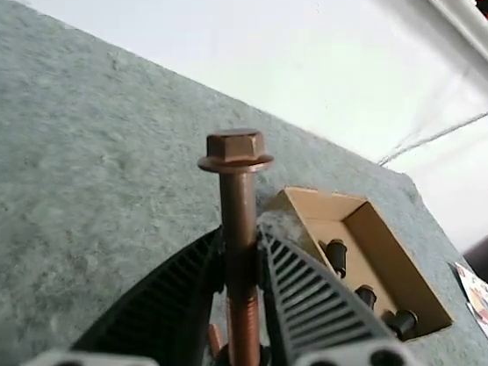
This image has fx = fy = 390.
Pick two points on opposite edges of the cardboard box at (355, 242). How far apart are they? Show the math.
True size ≈ 19.9 cm
Edge pixels: (293, 187), (448, 325)
Size in pixels = √((448 − 293)² + (325 − 187)²) = 208 px
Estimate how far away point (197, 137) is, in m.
0.409
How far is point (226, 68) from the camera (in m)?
0.491
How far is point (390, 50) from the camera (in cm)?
55.3
